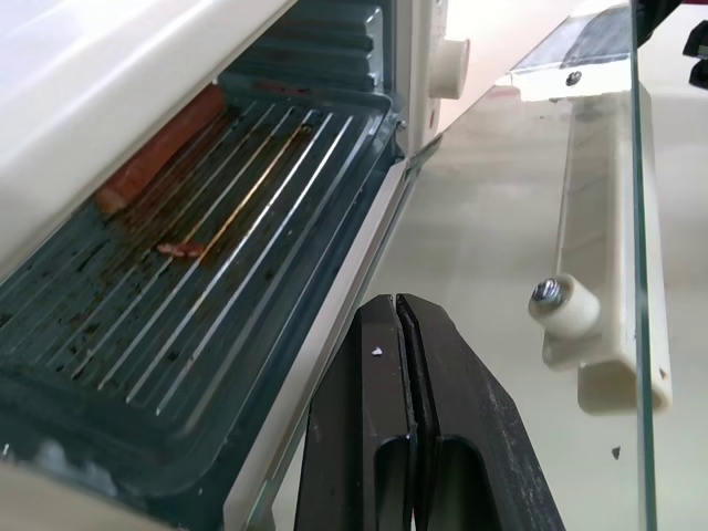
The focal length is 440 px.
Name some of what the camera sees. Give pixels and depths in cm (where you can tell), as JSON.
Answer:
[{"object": "ribbed sausage tray", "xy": [167, 333], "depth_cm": 18.6}, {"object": "red sausage", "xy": [167, 144]}]

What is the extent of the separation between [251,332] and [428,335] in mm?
126

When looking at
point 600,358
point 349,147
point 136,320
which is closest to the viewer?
point 600,358

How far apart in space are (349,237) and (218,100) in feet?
0.40

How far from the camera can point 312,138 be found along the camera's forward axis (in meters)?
0.26

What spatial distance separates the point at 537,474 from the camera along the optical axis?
58 millimetres

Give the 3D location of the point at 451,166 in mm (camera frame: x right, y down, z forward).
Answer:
(73, -76, 330)

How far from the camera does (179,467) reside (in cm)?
15.6

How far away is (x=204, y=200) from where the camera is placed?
0.766 ft

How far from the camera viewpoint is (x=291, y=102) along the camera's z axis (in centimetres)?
27.4

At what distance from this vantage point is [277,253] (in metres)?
0.21

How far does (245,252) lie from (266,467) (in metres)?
0.10

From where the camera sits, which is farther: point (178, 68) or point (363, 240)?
point (363, 240)

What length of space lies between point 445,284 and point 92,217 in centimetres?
20.4

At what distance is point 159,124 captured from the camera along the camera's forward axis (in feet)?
0.25

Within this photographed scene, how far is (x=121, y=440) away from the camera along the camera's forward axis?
15.9cm

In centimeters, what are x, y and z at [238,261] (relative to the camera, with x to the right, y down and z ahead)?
(-5.5, -0.3, 20.7)

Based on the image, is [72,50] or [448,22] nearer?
[72,50]
